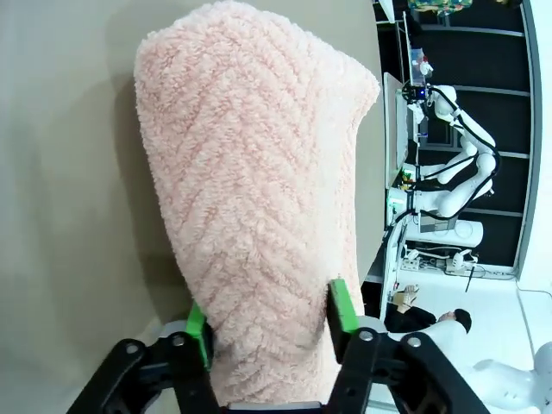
Input: Point column 101, row 346 — depth? Roughly is fine. Tell me briefly.
Output: 11 centimetres from the camera.
Input: Point column 62, row 371 — depth? Roughly is fine. Tell me briefly.
Output: 9 centimetres from the camera.
Input: Point column 428, row 377 — depth? Roughly is fine. Tell me briefly.
Output: 8 centimetres from the camera.
Input: Point column 158, row 216 — depth? Roughly is fine. Tell me briefly.
Output: 14 centimetres from the camera.
Input: Point column 492, row 132 — depth? Roughly is fine. Tell me briefly.
Output: 340 centimetres from the camera.
